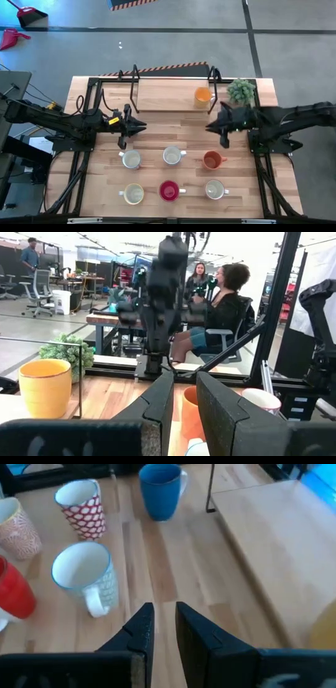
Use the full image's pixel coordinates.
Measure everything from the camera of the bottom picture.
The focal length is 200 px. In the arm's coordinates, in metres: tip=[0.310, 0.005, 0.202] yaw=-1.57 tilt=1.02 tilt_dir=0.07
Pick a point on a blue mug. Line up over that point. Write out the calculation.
Blue mug: at (160, 489)
Where the gripper would land: (171, 683)
Offset right in the picture ≈ 0.005 m (measured parallel to the ground, though from here the point appears left of the landing spot)
Offset up in the picture ≈ 0.322 m
Picture right, in the arm's axes = (cos(yaw), sin(yaw)) = (cos(-1.57), sin(-1.57)) = (0.001, -1.000)
Picture up, in the arm's axes = (-sin(yaw), cos(yaw)) = (1.000, 0.001)
Move = offset right × picture right + offset up × picture up = 0.005 × (0.001, -1.000) + 0.322 × (1.000, 0.001) = (0.322, -0.005) m
Target = tip + move = (0.310, 0.005) + (0.322, -0.005) = (0.632, 0.000) m
Length of the move = √(0.322² + (-0.005)²) = 0.322 m
Already lined up (within 0.02 m)? 0.322 ≥ 0.02, so no
